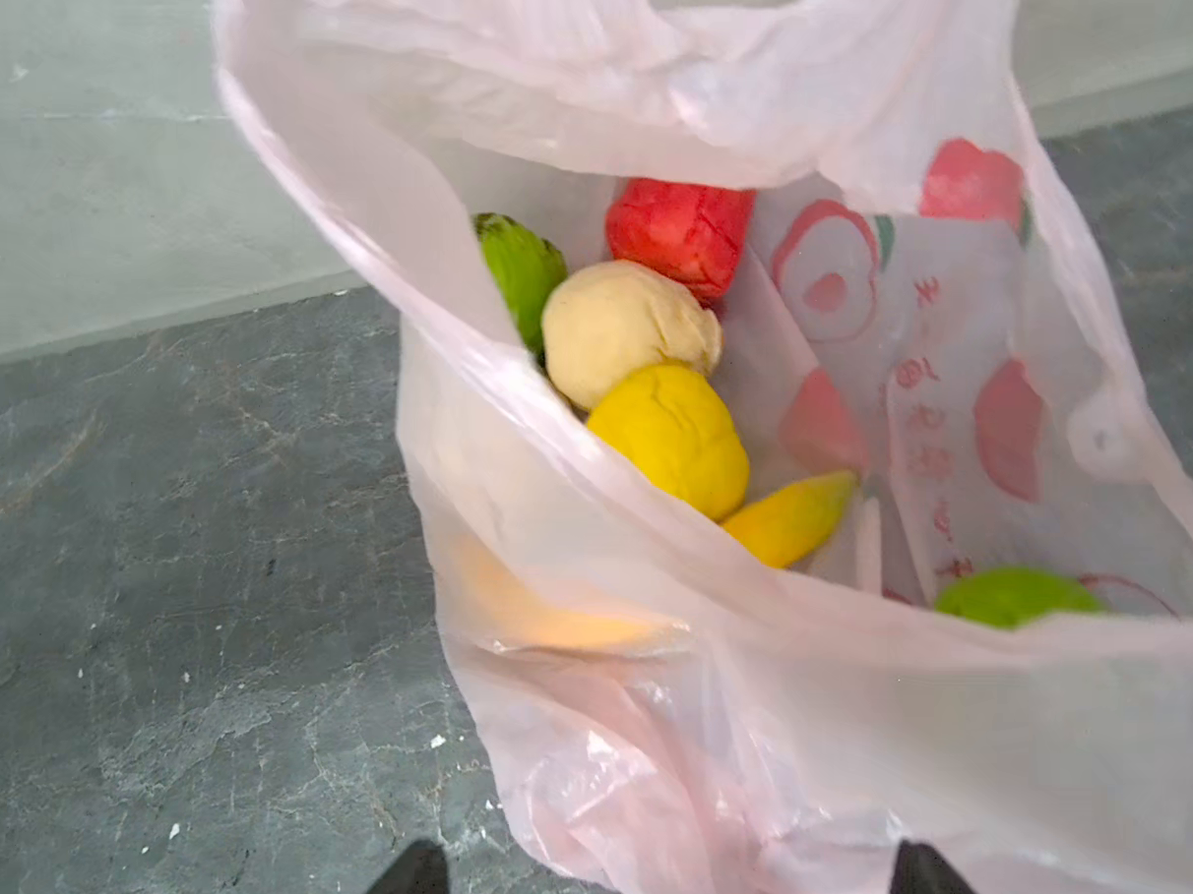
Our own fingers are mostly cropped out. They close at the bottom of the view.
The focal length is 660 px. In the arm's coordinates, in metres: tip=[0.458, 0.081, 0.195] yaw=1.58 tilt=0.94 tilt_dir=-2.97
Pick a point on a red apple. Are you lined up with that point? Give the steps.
Red apple: at (680, 236)
Where the gripper would land if lowered straight down: (764, 849)
Offset right in the image ≈ -0.020 m
Offset up in the image ≈ 0.243 m
Image right, in the arm's axes = (cos(yaw), sin(yaw)) = (cos(1.58), sin(1.58)) = (-0.009, 1.000)
Image up, in the arm's axes = (-sin(yaw), cos(yaw)) = (-1.000, -0.009)
Move = offset right × image right + offset up × image up = -0.020 × (-0.009, 1.000) + 0.243 × (-1.000, -0.009) = (-0.243, -0.022) m
Goal = tip + move = (0.458, 0.081) + (-0.243, -0.022) = (0.215, 0.059) m
Length of the move = √((-0.243)² + (-0.022)²) = 0.244 m
Lined up (within 0.02 m)? 0.244 ≥ 0.02, so no
